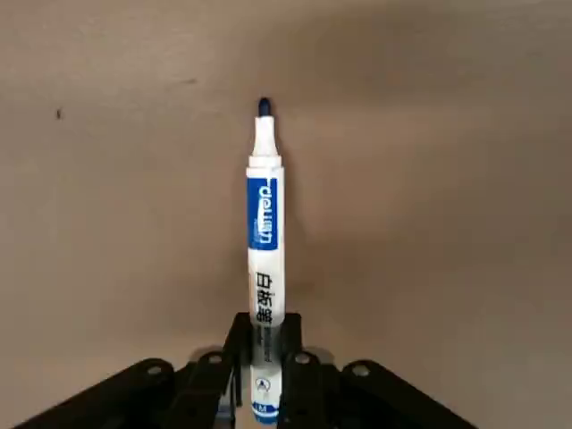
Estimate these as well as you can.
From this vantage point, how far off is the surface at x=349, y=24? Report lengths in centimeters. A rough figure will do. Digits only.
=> 12
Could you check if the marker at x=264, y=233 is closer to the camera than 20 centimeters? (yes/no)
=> Yes
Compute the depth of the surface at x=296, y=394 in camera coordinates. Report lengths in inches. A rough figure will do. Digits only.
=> 3
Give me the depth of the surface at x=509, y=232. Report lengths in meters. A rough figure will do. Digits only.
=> 0.15
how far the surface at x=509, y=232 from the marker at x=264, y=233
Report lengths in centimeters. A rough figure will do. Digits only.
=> 11
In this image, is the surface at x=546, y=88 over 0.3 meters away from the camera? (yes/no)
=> No
